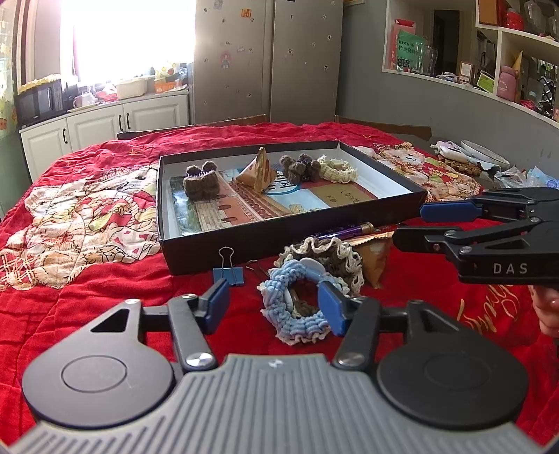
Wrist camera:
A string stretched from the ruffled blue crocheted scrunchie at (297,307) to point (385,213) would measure 0.166 meters.
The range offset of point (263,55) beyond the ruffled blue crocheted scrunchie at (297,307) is 1.072 meters.
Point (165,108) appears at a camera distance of 1.515 meters.
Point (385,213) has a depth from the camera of 0.283 meters.
